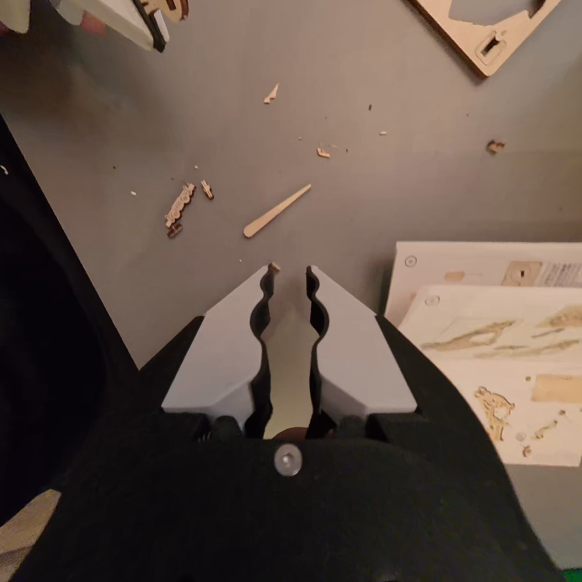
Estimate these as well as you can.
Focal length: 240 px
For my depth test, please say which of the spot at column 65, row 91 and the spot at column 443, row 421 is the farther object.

The spot at column 65, row 91 is more distant.

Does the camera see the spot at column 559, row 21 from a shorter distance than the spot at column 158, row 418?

No.

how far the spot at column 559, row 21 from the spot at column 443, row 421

approx 226 millimetres

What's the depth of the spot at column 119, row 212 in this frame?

I'd say 167 millimetres.

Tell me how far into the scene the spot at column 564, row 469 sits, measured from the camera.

Roughly 193 millimetres from the viewpoint.

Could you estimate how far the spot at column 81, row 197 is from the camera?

166 millimetres, roughly.

